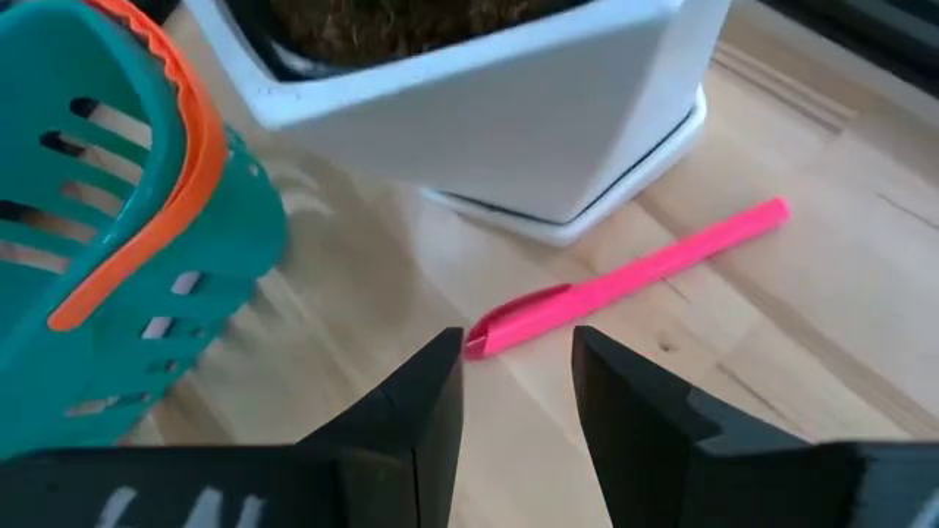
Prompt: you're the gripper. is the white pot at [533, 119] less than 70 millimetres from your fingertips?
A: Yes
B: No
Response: A: Yes

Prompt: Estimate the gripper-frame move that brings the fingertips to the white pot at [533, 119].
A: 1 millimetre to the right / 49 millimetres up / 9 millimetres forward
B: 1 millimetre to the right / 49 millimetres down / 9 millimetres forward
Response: A: 1 millimetre to the right / 49 millimetres up / 9 millimetres forward

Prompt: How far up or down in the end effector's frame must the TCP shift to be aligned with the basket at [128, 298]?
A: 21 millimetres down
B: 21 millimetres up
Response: A: 21 millimetres down

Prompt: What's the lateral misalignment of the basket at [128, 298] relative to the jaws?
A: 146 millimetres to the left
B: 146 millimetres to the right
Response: A: 146 millimetres to the left

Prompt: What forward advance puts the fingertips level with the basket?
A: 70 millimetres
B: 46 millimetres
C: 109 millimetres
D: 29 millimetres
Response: A: 70 millimetres

